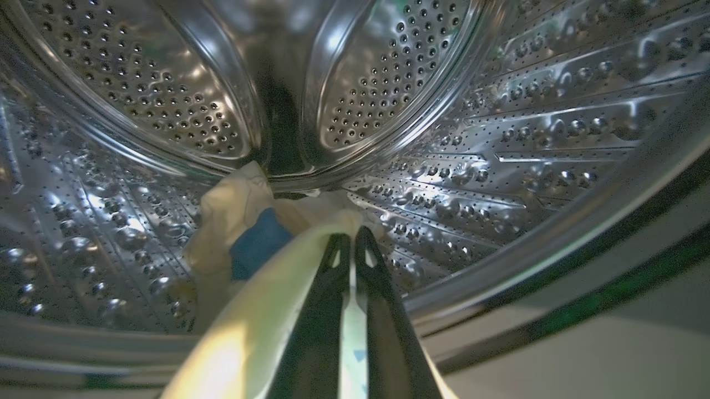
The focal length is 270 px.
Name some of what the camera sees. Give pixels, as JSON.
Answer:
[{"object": "washing machine", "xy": [500, 138]}, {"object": "clothes", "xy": [233, 221]}]

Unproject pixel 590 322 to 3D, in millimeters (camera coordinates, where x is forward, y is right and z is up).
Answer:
(110, 101, -55)

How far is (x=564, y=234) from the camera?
0.129 m

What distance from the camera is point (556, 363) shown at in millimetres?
113

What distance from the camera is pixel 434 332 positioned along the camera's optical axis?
155 millimetres

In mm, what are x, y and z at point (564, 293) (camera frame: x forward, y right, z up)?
(122, 97, -47)

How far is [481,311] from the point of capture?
0.477ft

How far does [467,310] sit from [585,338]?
53mm

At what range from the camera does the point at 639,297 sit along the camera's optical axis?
0.100m

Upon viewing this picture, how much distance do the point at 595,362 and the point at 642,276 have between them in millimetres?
39

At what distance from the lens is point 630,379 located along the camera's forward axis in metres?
0.092

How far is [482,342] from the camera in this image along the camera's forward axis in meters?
0.138

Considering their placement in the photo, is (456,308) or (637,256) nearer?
(637,256)

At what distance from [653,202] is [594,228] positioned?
0.91 inches

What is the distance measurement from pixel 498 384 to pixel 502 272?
54 mm

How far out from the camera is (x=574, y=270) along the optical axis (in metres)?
0.121
